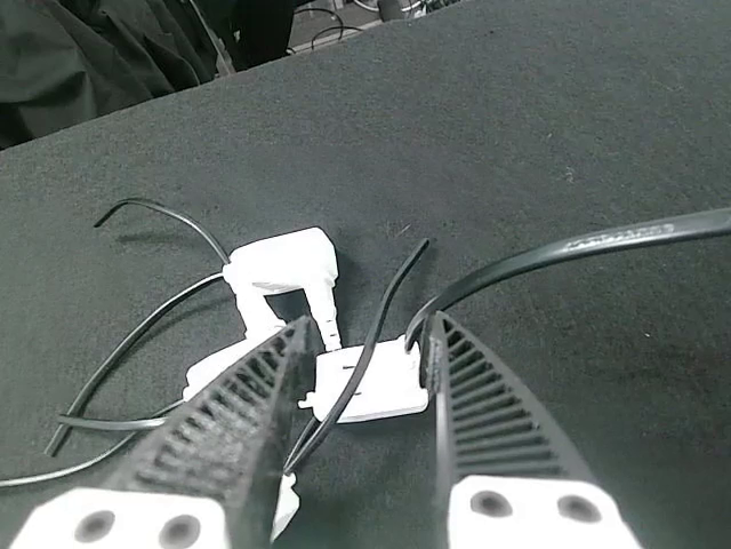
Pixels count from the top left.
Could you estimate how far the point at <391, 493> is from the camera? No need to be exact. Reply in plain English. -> The point at <391, 493> appears at a camera distance of 21 cm.
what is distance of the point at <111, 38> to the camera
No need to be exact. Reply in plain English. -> From the lens, the point at <111, 38> is about 51 cm away.
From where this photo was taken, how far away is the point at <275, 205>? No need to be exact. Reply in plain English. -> The image puts the point at <275, 205> at a depth of 30 cm.
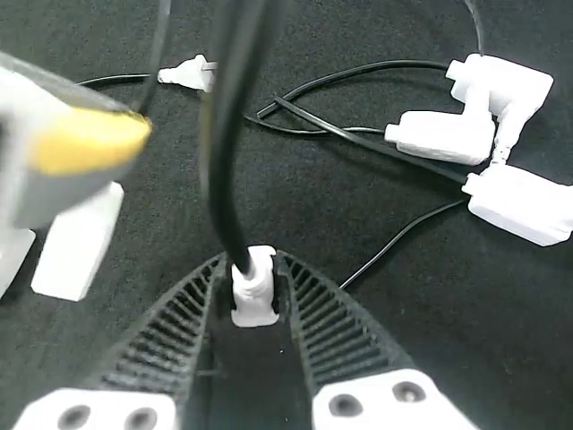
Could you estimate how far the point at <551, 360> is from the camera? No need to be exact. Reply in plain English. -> The point at <551, 360> appears at a camera distance of 20 cm.
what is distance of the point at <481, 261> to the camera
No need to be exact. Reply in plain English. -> From the lens, the point at <481, 261> is about 22 cm away.
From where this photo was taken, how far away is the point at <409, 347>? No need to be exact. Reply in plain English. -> The image puts the point at <409, 347> at a depth of 21 cm.
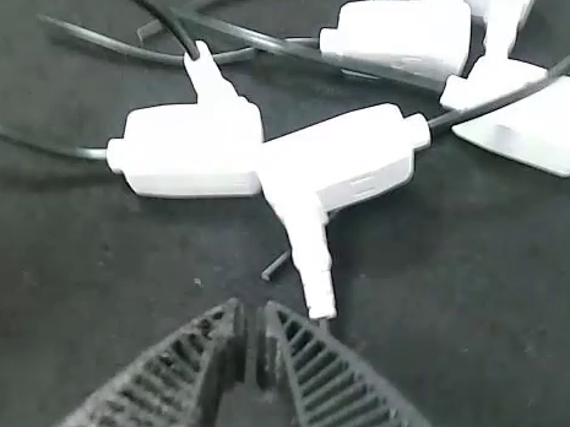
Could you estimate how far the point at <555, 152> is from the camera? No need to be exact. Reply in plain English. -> The point at <555, 152> appears at a camera distance of 20 cm.
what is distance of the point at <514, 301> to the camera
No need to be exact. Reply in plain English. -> From the lens, the point at <514, 301> is about 18 cm away.
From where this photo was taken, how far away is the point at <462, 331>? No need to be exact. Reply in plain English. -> The image puts the point at <462, 331> at a depth of 17 cm.
